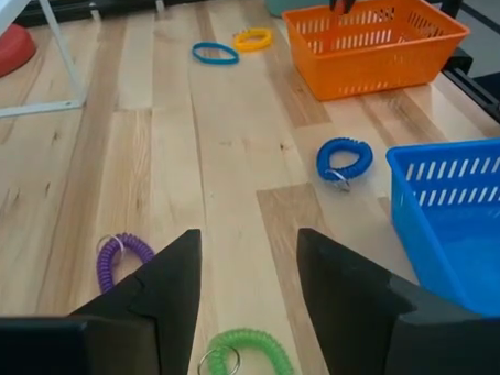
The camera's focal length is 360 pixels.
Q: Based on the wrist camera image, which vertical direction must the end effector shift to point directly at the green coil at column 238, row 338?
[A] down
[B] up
A

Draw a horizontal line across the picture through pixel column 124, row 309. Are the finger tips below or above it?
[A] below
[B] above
B

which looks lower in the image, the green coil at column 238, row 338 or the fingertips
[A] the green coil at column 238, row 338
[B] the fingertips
A

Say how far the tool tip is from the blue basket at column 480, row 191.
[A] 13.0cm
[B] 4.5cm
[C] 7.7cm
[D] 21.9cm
D

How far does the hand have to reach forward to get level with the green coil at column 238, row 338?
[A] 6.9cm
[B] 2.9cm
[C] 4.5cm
A

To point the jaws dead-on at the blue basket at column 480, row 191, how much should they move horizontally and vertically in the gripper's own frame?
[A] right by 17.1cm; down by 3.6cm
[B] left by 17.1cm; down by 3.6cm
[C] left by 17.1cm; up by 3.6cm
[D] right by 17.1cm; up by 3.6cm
A

